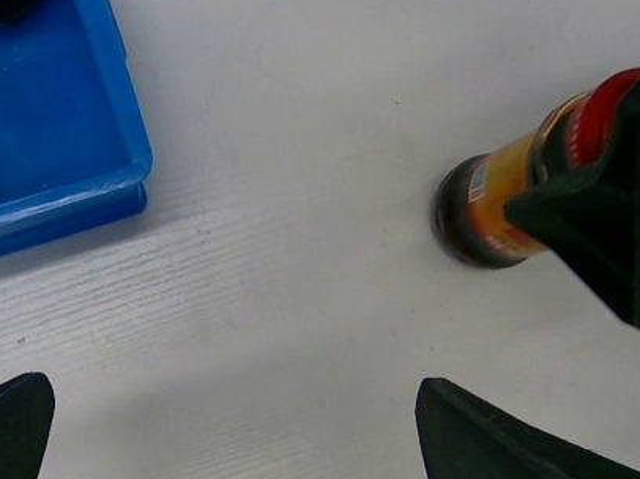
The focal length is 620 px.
Q: How much further along its pointing direction must the tool tip go to reach the level of the blue tray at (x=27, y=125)? Give it in centimetres. Roughly is fine. Digits only.
A: 21
Q: Right or left: which way to slide the gripper toward the red-lidded jar at (x=475, y=232)?
A: right
Q: How far away along the pointing direction is the red-lidded jar at (x=475, y=232) from the gripper fingertips? Give it in centimetres. Roughly is fine. Digits only.
A: 16
Q: How far is the blue tray displaced sideways from the gripper fingers? Give it in centimetres. Roughly is fine.
A: 12 left
